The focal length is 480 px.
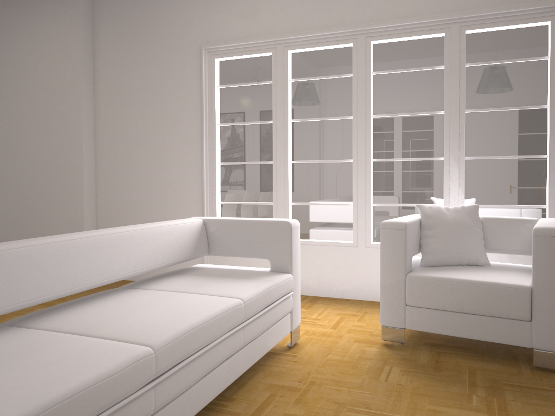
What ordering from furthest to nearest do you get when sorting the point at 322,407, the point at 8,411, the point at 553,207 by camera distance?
the point at 553,207, the point at 322,407, the point at 8,411

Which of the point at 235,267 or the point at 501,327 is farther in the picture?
the point at 235,267

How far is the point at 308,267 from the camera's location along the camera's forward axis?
4.65 meters

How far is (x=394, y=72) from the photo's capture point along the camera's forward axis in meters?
4.33

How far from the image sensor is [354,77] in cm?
443

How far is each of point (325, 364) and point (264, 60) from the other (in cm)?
307

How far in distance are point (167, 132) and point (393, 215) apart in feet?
8.30

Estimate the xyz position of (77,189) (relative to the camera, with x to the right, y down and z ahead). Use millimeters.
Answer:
(-2261, -97, 5426)

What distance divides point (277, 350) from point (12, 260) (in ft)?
5.85

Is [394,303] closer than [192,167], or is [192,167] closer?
[394,303]

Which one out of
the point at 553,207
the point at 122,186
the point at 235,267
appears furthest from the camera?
the point at 122,186

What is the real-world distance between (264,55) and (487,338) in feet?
10.7

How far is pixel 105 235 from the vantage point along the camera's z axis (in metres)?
2.44

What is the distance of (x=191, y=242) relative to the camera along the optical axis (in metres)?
3.14

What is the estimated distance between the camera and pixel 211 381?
2144 millimetres

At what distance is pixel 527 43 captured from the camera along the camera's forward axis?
394cm

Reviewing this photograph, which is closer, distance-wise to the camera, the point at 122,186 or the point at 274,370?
the point at 274,370

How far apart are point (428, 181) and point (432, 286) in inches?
56.8

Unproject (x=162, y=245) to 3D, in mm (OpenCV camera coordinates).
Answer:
(-682, 279, 2845)

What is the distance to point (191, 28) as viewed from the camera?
5025mm

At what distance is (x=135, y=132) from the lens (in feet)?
17.5

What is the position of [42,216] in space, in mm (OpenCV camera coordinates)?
(-2752, 223, 5629)

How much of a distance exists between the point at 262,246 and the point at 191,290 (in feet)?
2.37
